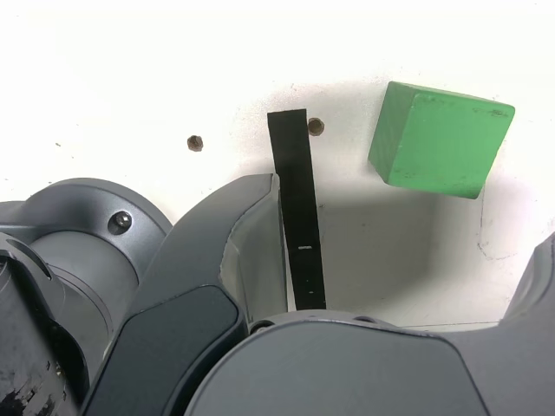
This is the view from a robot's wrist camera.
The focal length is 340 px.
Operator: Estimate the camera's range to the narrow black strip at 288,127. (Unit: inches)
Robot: 6.9 inches
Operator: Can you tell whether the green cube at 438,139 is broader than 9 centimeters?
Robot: nope
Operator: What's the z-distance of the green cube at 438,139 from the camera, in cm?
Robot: 13.4 centimeters
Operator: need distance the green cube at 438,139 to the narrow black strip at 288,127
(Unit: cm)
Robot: 7.2 centimeters
